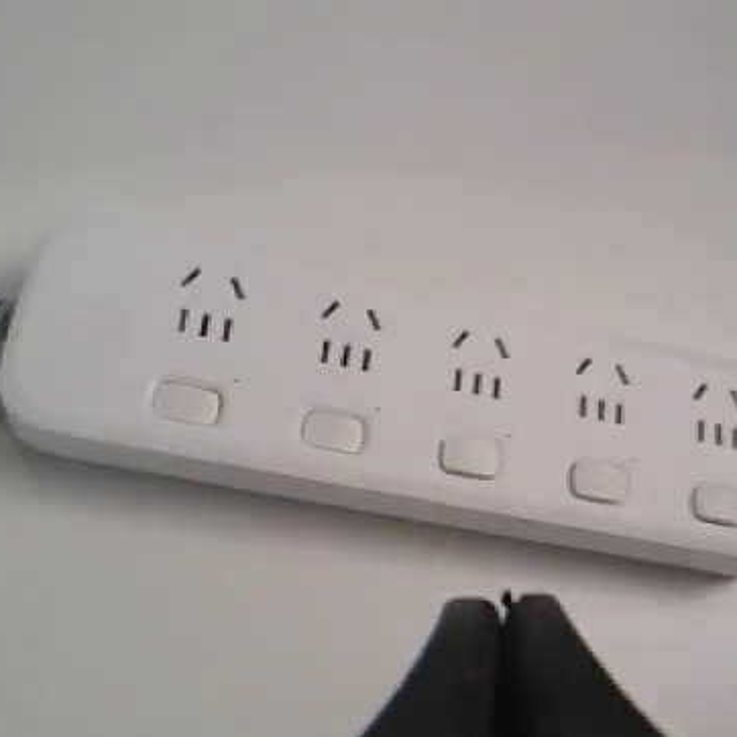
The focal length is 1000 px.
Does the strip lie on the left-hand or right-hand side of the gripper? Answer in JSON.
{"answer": "left"}

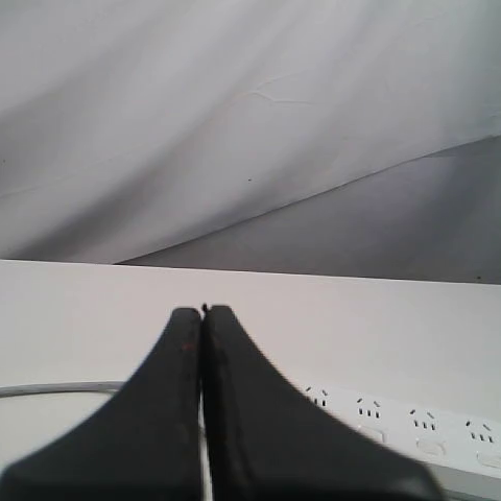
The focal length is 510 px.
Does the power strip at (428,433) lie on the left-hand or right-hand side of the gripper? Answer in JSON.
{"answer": "right"}

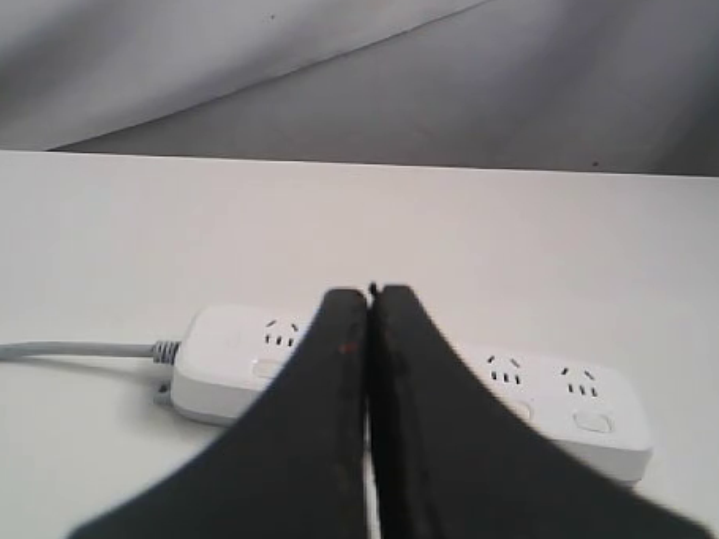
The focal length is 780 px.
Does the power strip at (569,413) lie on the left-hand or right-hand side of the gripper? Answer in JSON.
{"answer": "right"}

